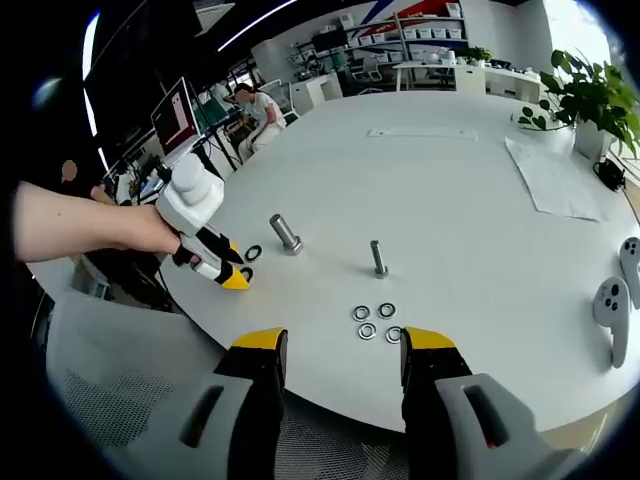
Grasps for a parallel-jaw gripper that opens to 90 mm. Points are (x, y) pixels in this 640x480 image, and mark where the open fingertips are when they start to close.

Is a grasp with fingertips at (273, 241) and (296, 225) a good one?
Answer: Yes

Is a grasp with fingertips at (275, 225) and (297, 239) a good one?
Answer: Yes

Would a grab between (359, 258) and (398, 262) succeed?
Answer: Yes

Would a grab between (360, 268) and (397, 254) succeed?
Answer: Yes

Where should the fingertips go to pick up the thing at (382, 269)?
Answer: [[363, 259], [393, 260]]

